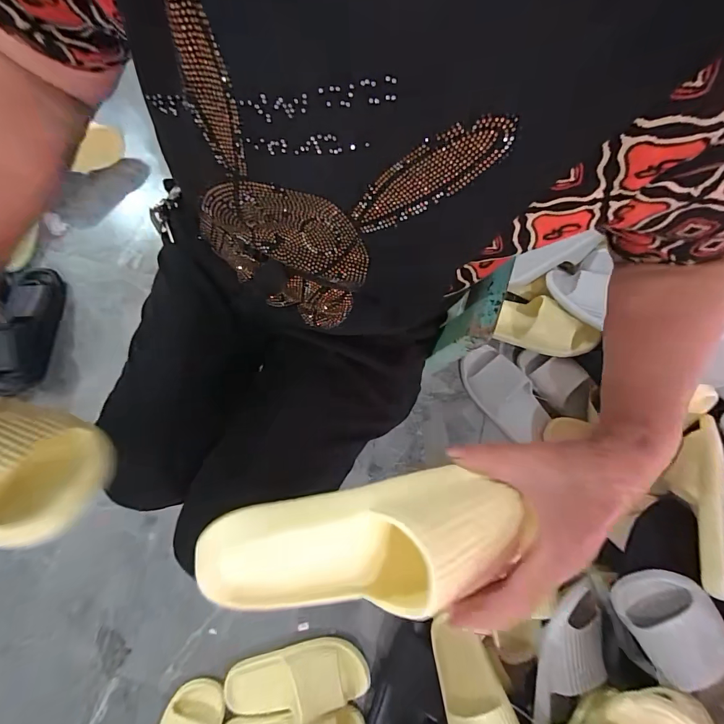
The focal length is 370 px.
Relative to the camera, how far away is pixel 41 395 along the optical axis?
86.3cm

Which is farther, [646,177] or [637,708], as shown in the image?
[637,708]

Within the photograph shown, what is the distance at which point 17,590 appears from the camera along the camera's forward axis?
77.4 centimetres

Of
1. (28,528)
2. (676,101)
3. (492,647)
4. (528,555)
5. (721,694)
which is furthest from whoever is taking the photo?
(492,647)

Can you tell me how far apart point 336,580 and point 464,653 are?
1.747 ft

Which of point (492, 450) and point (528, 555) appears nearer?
point (528, 555)

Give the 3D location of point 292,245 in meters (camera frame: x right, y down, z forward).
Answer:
(-0.054, -0.091, 0.287)

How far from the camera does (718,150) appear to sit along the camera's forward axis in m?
0.17

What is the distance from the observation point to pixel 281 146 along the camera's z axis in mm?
214

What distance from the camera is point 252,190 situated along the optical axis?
0.814 ft

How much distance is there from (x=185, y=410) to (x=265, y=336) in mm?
125

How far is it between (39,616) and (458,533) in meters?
1.00

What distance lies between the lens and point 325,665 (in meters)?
0.68

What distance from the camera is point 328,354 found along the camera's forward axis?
0.40m

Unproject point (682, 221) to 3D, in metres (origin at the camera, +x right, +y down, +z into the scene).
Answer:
(0.194, -0.085, 0.223)

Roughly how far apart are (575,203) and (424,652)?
778 mm

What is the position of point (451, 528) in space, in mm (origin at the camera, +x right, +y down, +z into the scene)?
(53, 98, 218)

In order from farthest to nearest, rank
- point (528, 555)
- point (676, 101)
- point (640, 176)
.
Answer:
point (528, 555), point (640, 176), point (676, 101)

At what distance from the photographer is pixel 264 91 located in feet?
0.61

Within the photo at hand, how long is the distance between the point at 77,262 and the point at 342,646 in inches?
40.96

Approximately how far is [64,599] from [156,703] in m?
0.29

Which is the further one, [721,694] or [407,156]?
[721,694]

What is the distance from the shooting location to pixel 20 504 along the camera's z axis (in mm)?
246
